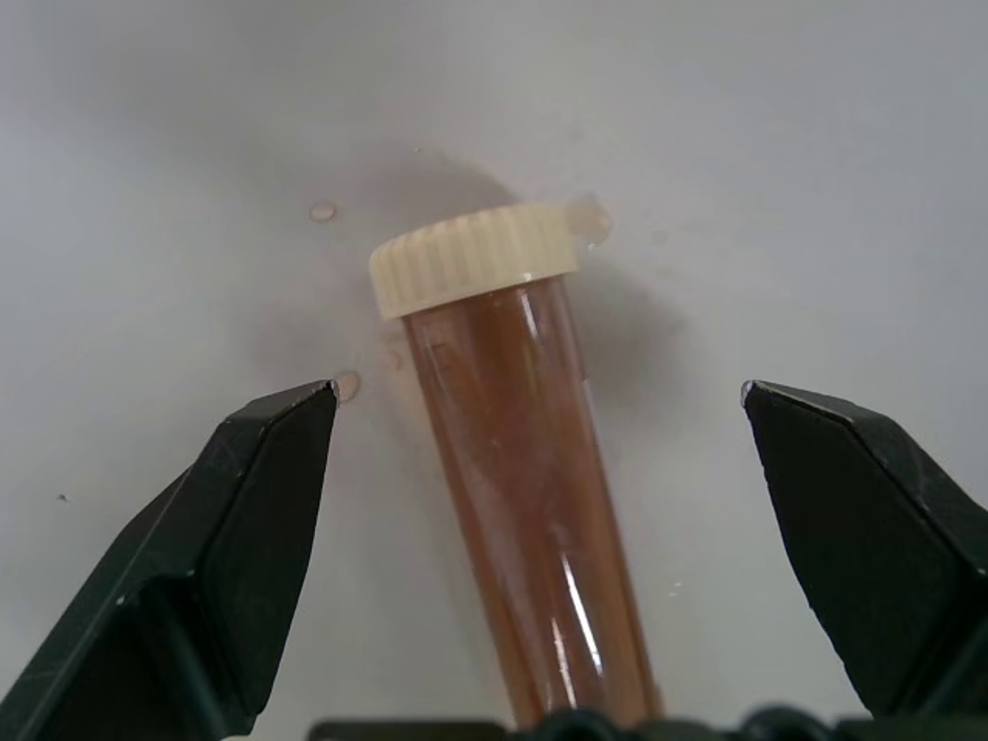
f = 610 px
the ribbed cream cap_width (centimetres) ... 1.3
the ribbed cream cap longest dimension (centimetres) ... 3.5
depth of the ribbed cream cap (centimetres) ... 9.8
